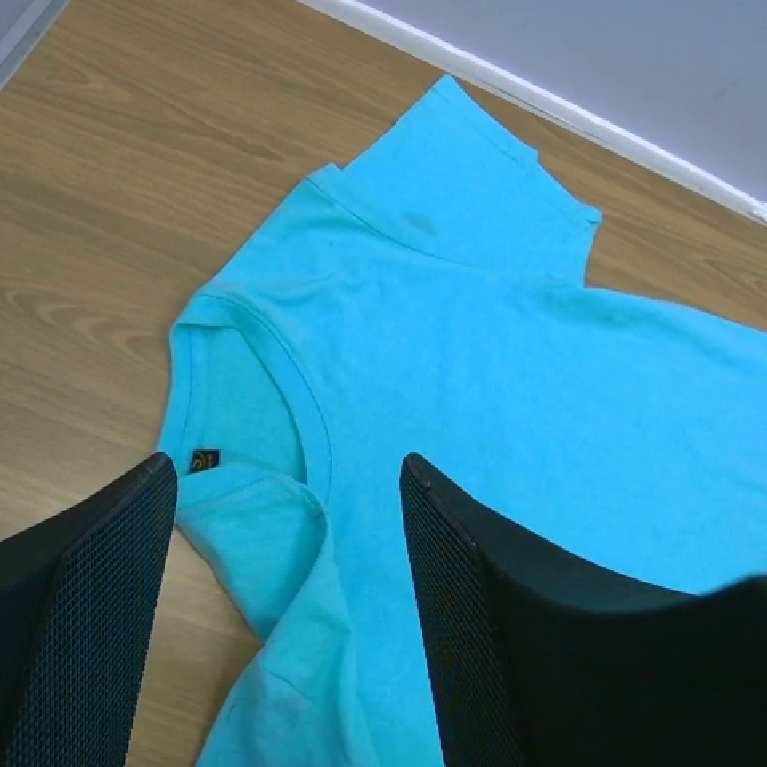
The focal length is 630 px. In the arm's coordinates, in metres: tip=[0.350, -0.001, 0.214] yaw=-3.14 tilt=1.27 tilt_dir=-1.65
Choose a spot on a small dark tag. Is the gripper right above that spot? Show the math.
Small dark tag: at (206, 460)
Spot straight below the gripper: (208, 564)
Error right in the picture: about -0.004 m
Error up in the picture: about 0.056 m
Picture right, in the arm's axes = (cos(yaw), sin(yaw)) = (cos(-3.14), sin(-3.14)) = (-1.000, -0.002)
Picture up, in the arm's axes = (-sin(yaw), cos(yaw)) = (0.002, -1.000)
Move = error right * picture right + error up * picture up = -0.004 * (-1.000, -0.002) + 0.056 * (0.002, -1.000) = (0.004, -0.056) m
Goal = tip + move = (0.350, -0.001) + (0.004, -0.056) = (0.354, -0.057) m
Length of the move = sqrt(0.004^2 + (-0.056)^2) = 0.056 m
Lined up (within 0.02 m)? 0.056 >= 0.02, so no
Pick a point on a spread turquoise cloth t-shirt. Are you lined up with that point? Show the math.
Spread turquoise cloth t-shirt: at (467, 368)
Spot straight below the gripper: (208, 564)
Error right in the picture: about 0.157 m
Error up in the picture: about 0.128 m
Picture right, in the arm's axes = (cos(yaw), sin(yaw)) = (cos(-3.14), sin(-3.14)) = (-1.000, -0.002)
Picture up, in the arm's axes = (-sin(yaw), cos(yaw)) = (0.002, -1.000)
Move = error right * picture right + error up * picture up = 0.157 * (-1.000, -0.002) + 0.128 * (0.002, -1.000) = (-0.157, -0.128) m
Goal = tip + move = (0.350, -0.001) + (-0.157, -0.128) = (0.193, -0.129) m
Length of the move = sqrt((-0.157)^2 + (-0.128)^2) = 0.203 m
Lined up (within 0.02 m)? 0.203 >= 0.02, so no
